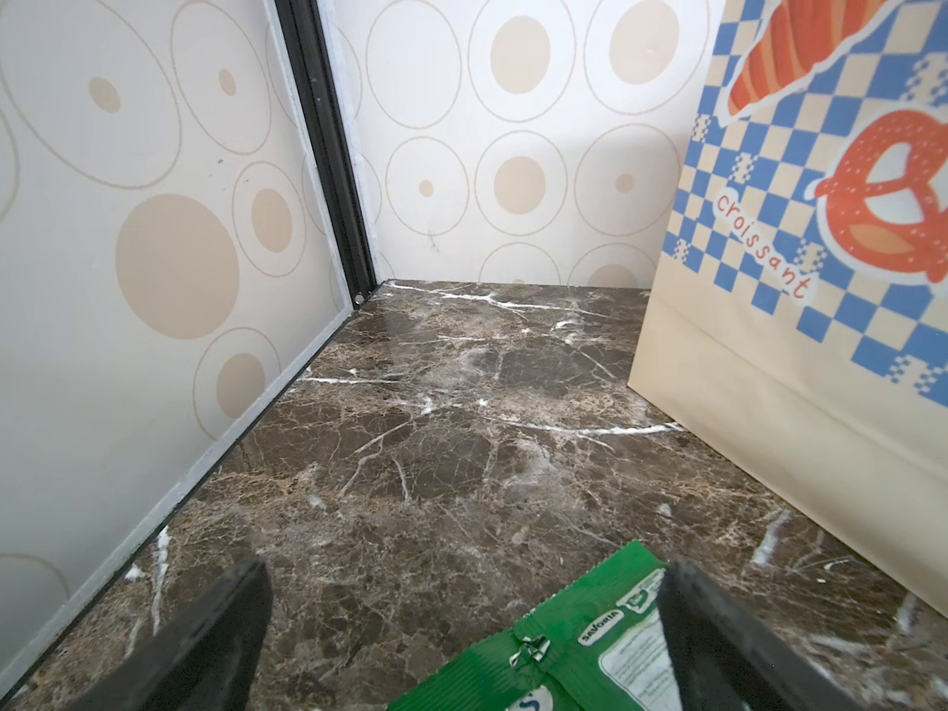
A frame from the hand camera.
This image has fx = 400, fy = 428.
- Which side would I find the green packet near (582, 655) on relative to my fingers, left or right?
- From what I can see, right.
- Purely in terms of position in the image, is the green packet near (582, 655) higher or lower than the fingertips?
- In the image, the green packet near (582, 655) appears lower than the fingertips.
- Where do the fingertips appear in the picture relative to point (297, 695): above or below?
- In the picture, the fingertips are above point (297, 695).
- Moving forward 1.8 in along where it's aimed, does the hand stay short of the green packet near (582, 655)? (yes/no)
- No.
